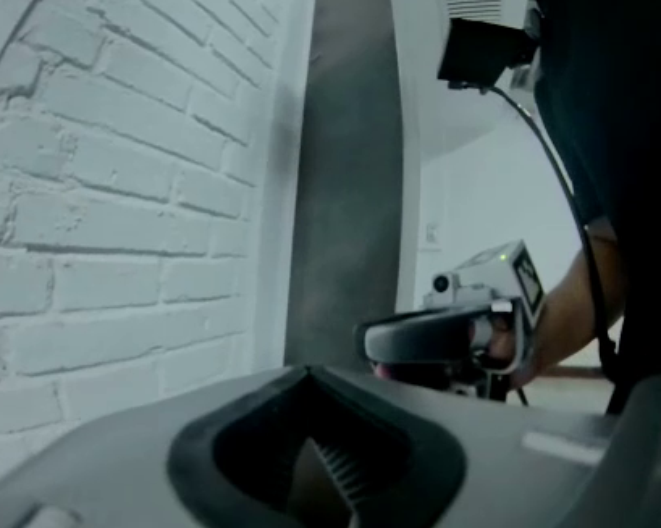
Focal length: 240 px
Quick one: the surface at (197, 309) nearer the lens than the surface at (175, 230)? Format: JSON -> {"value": false}
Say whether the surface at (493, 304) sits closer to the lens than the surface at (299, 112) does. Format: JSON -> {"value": true}
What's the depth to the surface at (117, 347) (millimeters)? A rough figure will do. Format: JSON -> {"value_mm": 202}
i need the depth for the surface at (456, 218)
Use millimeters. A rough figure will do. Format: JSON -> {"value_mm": 2716}
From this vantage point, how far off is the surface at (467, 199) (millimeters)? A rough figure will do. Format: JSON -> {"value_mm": 2664}
